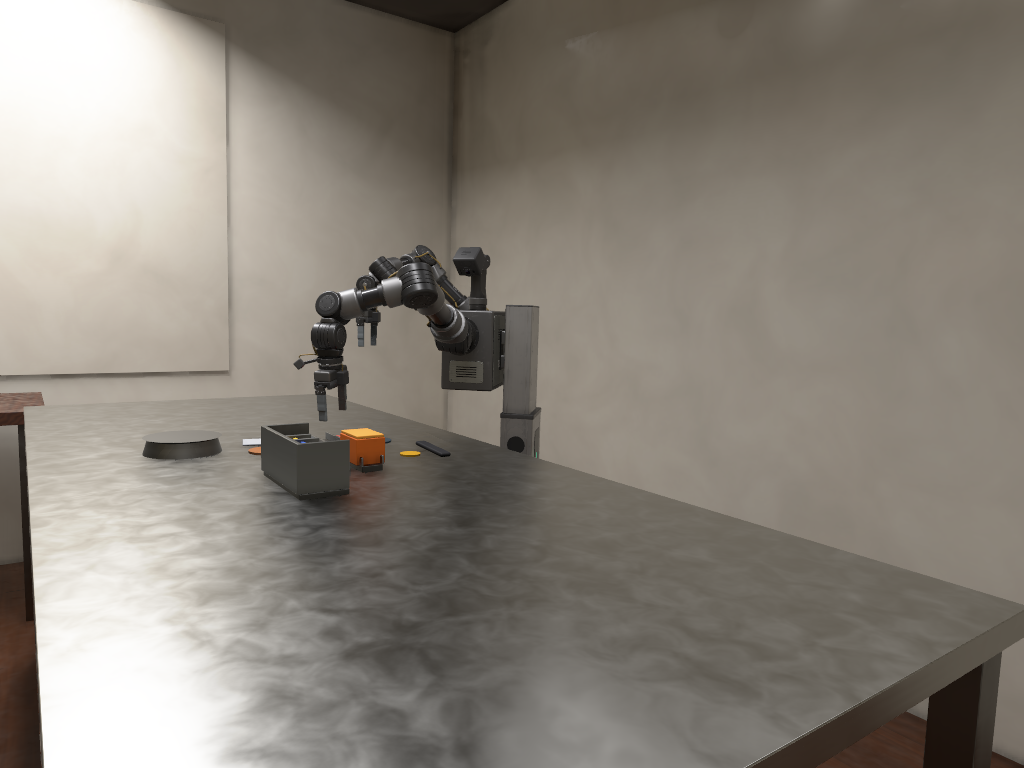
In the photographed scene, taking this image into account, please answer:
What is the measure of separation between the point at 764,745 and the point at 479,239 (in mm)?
3838

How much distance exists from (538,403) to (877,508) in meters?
1.860

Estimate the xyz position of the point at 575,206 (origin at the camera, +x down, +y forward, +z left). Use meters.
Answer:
(-0.892, 3.489, -0.319)

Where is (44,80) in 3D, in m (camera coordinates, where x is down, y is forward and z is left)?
(-1.390, 3.180, 2.141)

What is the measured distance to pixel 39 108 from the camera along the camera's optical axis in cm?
317.9

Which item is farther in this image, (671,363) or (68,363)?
(68,363)

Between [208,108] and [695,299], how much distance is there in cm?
265.7

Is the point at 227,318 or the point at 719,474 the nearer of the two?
the point at 719,474

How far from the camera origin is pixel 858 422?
2.345m

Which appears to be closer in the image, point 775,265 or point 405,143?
point 775,265

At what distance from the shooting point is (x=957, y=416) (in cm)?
209.6

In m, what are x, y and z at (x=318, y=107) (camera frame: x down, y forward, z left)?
(-1.564, 3.928, 1.095)

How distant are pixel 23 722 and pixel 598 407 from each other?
2469 millimetres

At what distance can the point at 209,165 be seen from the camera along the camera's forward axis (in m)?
3.613

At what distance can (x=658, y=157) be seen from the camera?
9.941ft

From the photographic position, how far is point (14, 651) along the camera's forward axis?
2.475m

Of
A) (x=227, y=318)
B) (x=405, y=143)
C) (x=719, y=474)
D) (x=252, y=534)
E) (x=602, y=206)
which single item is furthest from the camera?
(x=405, y=143)

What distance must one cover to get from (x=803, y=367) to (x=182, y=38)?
3.329 meters

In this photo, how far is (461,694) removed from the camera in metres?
0.663

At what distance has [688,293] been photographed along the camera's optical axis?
2.920 meters

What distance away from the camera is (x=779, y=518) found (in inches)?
102.49

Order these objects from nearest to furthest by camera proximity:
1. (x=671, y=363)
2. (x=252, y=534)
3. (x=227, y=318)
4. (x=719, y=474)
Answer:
(x=252, y=534), (x=719, y=474), (x=671, y=363), (x=227, y=318)

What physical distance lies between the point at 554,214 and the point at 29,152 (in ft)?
8.121
